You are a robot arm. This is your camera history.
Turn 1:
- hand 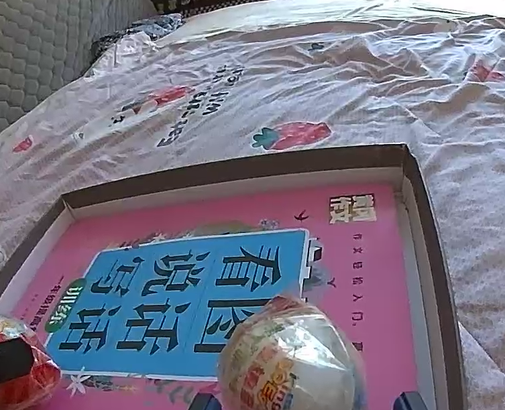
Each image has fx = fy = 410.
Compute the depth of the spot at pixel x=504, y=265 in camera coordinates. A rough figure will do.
It's 203 millimeters away.
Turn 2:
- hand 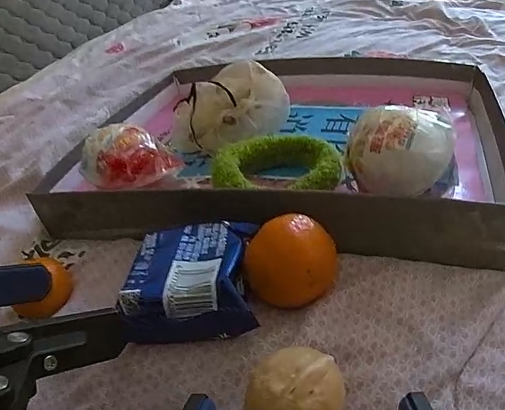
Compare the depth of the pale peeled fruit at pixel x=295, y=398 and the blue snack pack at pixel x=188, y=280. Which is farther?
The blue snack pack is deeper.
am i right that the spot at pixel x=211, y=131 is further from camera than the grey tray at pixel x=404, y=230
Yes
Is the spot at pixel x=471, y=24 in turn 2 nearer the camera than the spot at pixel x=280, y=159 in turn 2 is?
No
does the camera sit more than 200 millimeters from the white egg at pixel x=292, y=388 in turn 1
No
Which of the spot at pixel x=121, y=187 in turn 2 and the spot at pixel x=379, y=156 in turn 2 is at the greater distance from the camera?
the spot at pixel x=121, y=187 in turn 2
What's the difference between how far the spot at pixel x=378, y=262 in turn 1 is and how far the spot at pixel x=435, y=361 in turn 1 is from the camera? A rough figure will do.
About 69 millimeters further away.
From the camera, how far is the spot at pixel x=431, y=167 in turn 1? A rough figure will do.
About 308 millimeters from the camera.
